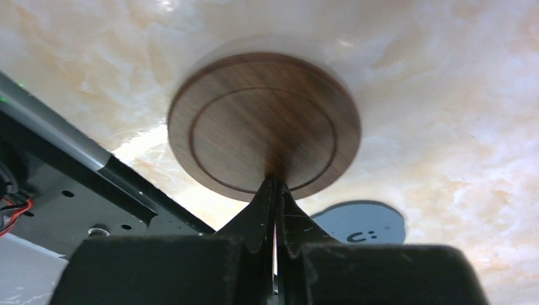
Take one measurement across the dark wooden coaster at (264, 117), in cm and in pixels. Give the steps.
Actual size ≈ 8.7 cm
Edge pixels: (168, 130), (359, 122)
Apparent size = √((359 - 168)² + (130 - 122)²) = 191 px
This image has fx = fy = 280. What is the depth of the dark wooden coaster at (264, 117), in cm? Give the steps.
Depth = focal length × actual size / apparent size = 280 × 8.7 / 191 = 12.8 cm
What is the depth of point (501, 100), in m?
0.117
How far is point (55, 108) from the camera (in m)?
0.123
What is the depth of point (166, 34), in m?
0.099
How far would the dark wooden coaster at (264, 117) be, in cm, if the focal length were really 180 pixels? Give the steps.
Depth = focal length × actual size / apparent size = 180 × 8.7 / 191 = 8.2 cm
